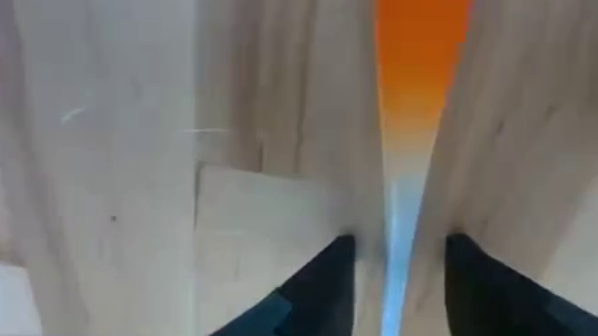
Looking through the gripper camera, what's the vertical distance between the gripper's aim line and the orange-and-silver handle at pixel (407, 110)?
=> 4.1 centimetres up
